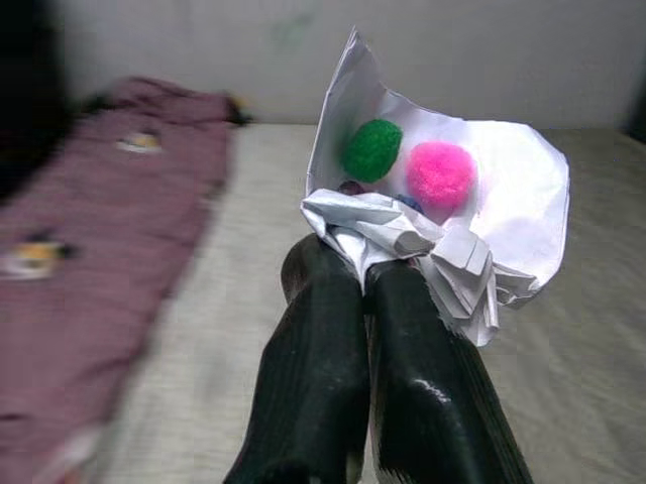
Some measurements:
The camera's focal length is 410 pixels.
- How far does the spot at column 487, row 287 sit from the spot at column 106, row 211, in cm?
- About 87.4 cm.
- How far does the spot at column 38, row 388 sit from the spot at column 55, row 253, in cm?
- About 29.5 cm.
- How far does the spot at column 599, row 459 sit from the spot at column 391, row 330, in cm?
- About 56.4 cm.
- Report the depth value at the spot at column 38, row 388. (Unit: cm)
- About 49.2 cm.
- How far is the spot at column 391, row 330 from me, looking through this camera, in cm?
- About 6.6 cm.
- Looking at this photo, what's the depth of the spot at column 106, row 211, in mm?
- About 826 mm.
